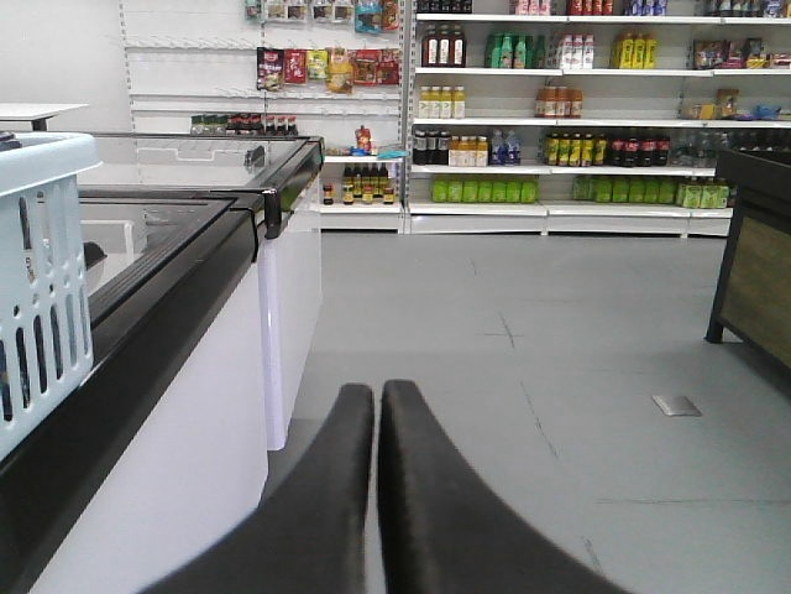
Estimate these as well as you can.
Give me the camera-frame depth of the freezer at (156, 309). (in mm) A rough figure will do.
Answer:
521 mm
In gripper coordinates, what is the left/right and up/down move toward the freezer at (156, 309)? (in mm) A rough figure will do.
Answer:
185 mm to the left; 151 mm down
